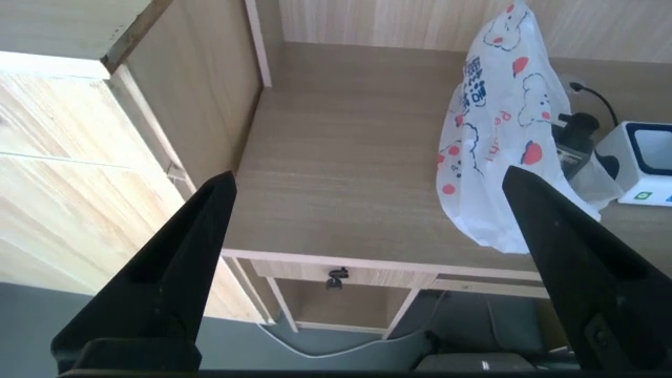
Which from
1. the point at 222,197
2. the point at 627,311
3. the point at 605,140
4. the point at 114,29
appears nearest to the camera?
the point at 627,311

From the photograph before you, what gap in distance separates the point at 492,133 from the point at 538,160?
7.5 centimetres

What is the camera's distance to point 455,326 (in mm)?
1103

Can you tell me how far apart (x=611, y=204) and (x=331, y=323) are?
0.73 m

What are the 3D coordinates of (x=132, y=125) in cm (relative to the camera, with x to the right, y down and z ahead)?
(-19.6, -6.9, 34.1)

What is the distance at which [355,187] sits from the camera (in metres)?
0.53

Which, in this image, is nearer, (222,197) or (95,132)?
(222,197)

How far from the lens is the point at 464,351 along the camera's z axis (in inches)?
41.76

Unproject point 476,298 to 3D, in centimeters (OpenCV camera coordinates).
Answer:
(46.8, 33.7, 115.3)

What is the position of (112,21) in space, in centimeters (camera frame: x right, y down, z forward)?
(-19.6, -15.5, 30.9)

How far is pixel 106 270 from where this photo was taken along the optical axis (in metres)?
0.78

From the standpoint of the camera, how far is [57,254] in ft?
2.40

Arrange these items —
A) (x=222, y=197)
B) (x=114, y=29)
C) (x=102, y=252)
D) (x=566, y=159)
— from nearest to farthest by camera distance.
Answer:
1. (x=222, y=197)
2. (x=114, y=29)
3. (x=566, y=159)
4. (x=102, y=252)

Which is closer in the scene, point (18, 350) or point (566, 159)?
point (566, 159)

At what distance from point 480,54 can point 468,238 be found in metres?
0.28

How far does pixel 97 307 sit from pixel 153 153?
13.53 inches

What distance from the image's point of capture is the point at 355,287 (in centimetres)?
104.7

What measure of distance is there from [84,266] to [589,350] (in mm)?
935

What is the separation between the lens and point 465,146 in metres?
0.48

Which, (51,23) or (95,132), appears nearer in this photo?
(51,23)

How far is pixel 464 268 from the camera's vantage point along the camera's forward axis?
0.46 meters

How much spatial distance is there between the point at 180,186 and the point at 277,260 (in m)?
0.18

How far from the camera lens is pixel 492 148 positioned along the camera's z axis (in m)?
0.45
